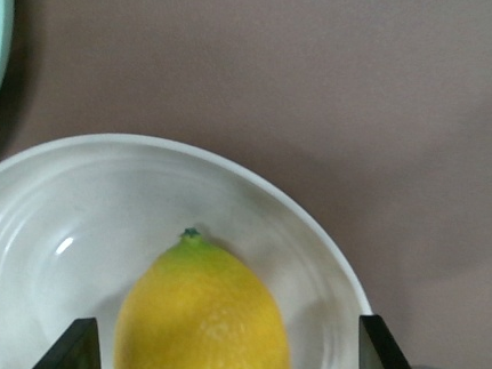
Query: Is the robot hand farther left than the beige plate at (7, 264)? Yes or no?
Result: No
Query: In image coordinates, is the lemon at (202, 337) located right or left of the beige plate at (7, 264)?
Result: Right
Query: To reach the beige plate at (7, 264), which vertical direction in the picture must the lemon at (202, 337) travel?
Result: Up
